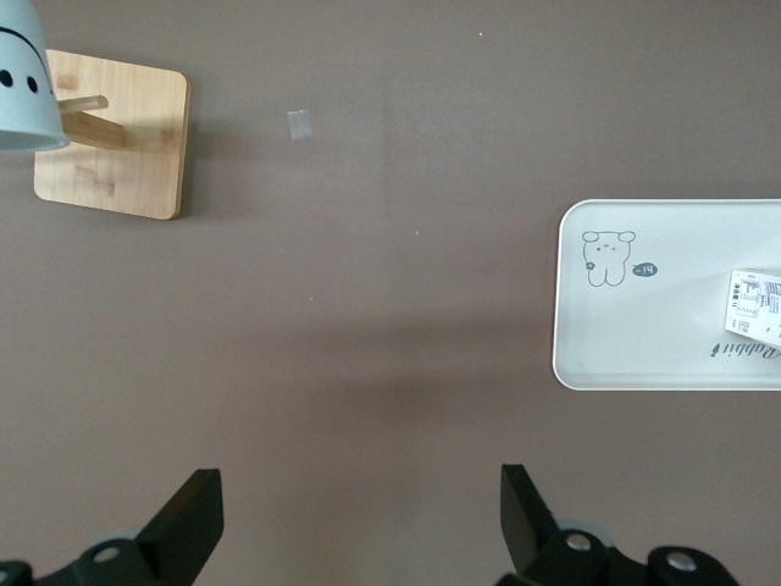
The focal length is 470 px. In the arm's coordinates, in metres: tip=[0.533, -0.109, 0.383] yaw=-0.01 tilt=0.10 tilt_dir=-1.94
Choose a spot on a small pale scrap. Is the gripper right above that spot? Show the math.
Small pale scrap: at (299, 119)
Where the gripper would land: (397, 292)
Error right in the picture ≈ -0.104 m
Error up in the picture ≈ 0.193 m
Picture right, in the arm's axes = (cos(yaw), sin(yaw)) = (cos(-0.01), sin(-0.01)) = (1.000, -0.010)
Picture up, in the arm's axes = (-sin(yaw), cos(yaw)) = (0.010, 1.000)
Move = error right × picture right + error up × picture up = -0.104 × (1.000, -0.010) + 0.193 × (0.010, 1.000) = (-0.102, 0.194) m
Goal = tip + move = (0.533, -0.109) + (-0.102, 0.194) = (0.431, 0.085) m
Length of the move = √((-0.102)² + 0.194²) = 0.219 m
Lined up (within 0.02 m)? 0.219 ≥ 0.02, so no
